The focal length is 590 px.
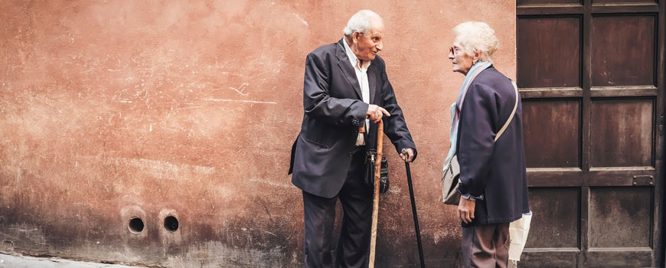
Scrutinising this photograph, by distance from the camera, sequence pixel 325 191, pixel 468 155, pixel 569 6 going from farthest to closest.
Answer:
pixel 569 6 > pixel 325 191 > pixel 468 155

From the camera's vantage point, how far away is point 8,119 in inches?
169

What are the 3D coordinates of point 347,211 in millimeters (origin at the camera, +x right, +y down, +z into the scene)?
(94, 488, 3709)

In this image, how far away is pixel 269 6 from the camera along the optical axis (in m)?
4.04

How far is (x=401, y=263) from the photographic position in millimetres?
4141

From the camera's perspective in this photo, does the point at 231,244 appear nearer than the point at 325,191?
No

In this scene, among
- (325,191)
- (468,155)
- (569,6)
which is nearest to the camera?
(468,155)

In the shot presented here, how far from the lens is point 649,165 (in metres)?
4.16

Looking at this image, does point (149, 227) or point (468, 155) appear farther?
point (149, 227)

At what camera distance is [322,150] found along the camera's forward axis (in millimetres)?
3453

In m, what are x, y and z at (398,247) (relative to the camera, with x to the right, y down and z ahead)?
(0.46, 0.80, 4.14)

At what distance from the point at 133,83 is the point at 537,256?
3.13m

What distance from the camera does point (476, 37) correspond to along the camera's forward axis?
9.96ft

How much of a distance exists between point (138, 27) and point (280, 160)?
1.35 meters

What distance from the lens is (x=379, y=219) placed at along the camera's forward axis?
162 inches

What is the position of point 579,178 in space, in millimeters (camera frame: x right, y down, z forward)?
(1730, 309, 4152)

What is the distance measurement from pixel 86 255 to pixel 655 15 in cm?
436

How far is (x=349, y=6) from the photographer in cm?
399

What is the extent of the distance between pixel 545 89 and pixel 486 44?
1.30 m

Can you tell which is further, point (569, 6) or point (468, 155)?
point (569, 6)

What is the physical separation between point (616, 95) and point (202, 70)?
2875mm

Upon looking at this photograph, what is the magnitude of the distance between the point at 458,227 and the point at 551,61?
1330mm

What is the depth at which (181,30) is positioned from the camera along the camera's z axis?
409 cm
